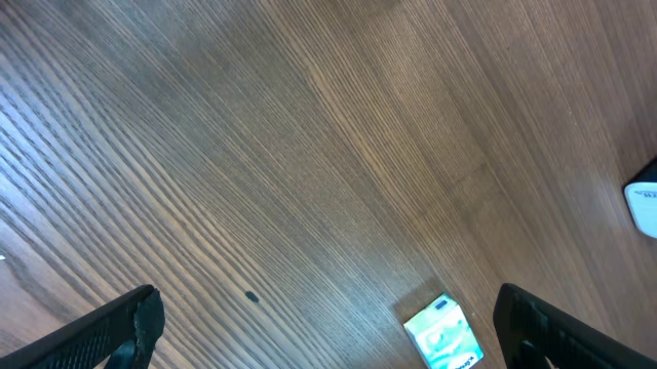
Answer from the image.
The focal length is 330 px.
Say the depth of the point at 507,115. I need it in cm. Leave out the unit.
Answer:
31.6
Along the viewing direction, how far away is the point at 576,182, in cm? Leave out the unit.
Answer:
35.9
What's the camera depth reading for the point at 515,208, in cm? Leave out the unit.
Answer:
33.9
